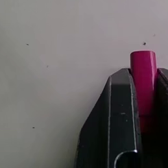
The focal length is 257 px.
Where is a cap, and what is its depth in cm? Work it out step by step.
Location: (145, 68)
Edge pixels: (142, 51), (147, 132)
Size in pixels = sqrt((147 - 142)**2 + (132 - 51)**2) = 81 px
Physical size ~ 2.9 cm
Distance from the camera = focal length * physical size / size in pixels = 257 * 2.9 / 81 = 9.2 cm
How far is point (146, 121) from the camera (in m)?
0.08
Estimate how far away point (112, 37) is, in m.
0.12
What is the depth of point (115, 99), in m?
0.07
